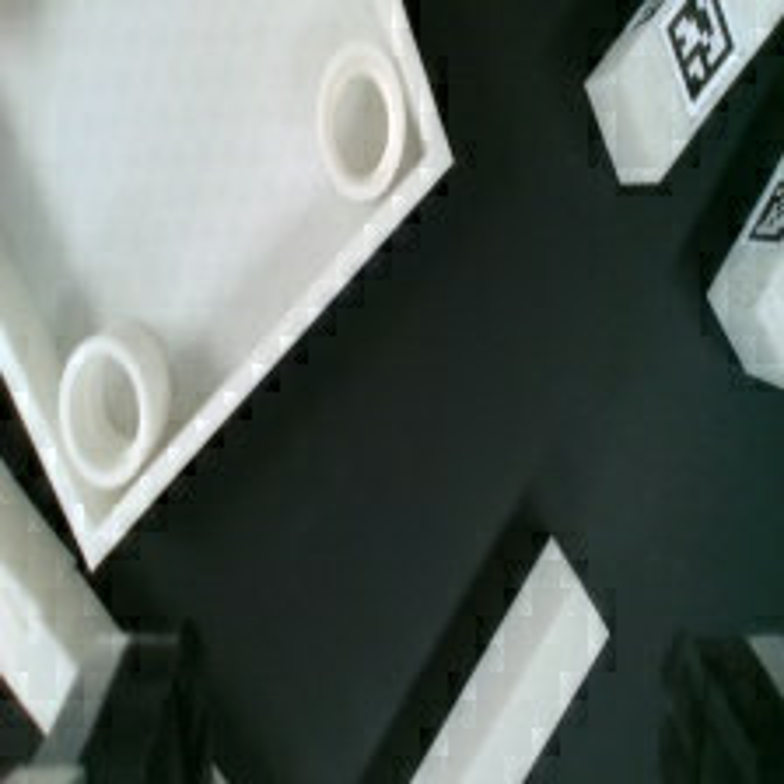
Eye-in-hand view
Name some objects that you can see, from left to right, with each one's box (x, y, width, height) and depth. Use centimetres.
white square tray: [0, 0, 452, 567]; 22.3 cm
white rectangular block: [0, 466, 119, 266]; 21.8 cm
white plastic ring: [60, 326, 112, 164]; 22.8 cm
white plastic ring: [318, 42, 88, 161]; 22.4 cm
white rectangular block: [413, 542, 196, 242]; 23.6 cm
white rectangular block: [584, 0, 200, 186]; 21.2 cm
white rectangular block: [707, 164, 77, 224]; 23.0 cm

